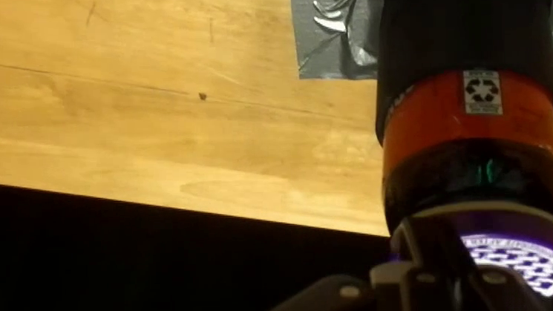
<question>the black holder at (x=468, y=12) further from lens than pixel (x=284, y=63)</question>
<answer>No.</answer>
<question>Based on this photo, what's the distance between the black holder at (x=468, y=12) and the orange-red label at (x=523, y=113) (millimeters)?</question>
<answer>50 millimeters.</answer>
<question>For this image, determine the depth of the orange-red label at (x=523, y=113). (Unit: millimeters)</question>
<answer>183 millimeters.</answer>
